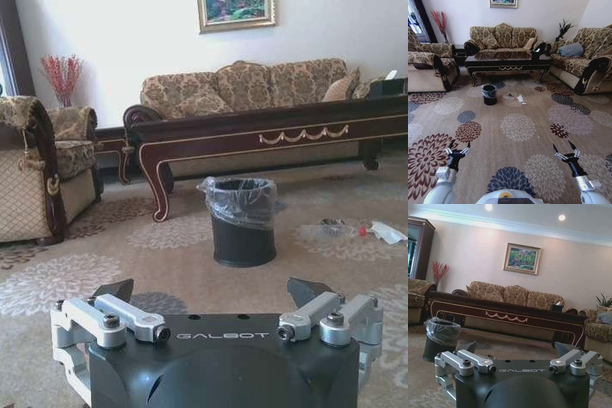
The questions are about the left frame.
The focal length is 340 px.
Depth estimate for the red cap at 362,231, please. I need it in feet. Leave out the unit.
4.0

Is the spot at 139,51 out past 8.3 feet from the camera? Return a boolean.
true

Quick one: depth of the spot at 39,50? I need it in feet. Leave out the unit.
11.2

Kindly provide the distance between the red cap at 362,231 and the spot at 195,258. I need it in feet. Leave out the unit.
2.0

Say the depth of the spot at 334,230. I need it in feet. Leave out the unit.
4.4

